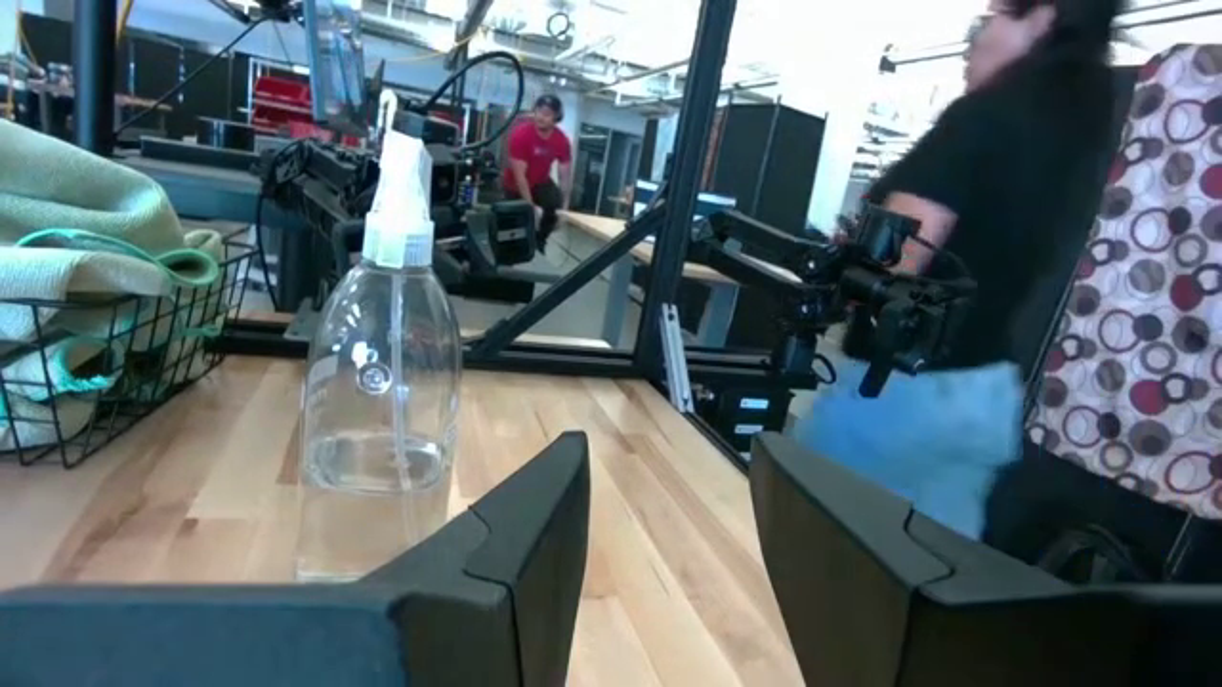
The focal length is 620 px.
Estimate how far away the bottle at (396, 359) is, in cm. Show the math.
Physical span ~ 7.1 cm
Edge pixels: (309, 354), (459, 364)
Span in the image = sqrt((459 - 309)**2 + (364 - 354)**2) = 150 px
Depth = focal length * physical span / span in the image = 620 * 7.1 / 150 = 29.3 cm
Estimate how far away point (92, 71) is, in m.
0.887
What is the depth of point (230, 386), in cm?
59.2
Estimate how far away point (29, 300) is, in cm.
34.8
